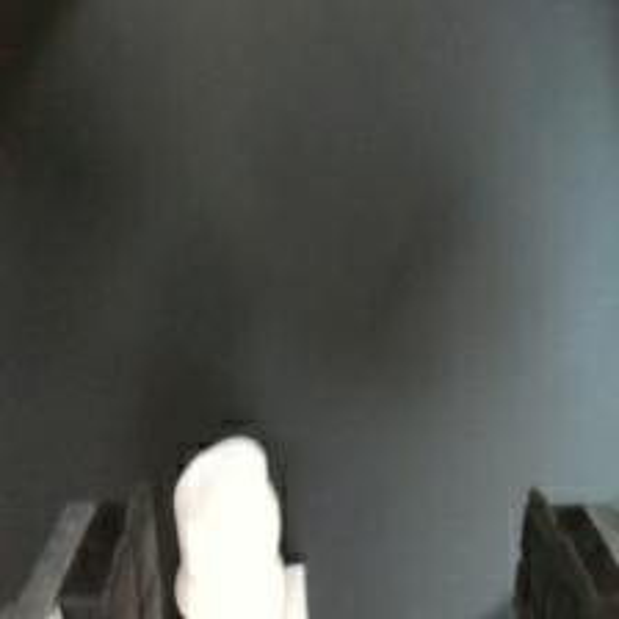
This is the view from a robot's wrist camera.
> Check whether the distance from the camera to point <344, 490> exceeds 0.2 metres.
No.
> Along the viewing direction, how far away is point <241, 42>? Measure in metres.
Roughly 0.099 metres.
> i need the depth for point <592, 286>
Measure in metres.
Roughly 0.106 metres.
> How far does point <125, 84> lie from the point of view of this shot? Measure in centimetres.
Roughly 10.1 centimetres.
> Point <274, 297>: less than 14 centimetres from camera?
Yes.
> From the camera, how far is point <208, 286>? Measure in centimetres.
Roughly 10.9 centimetres.
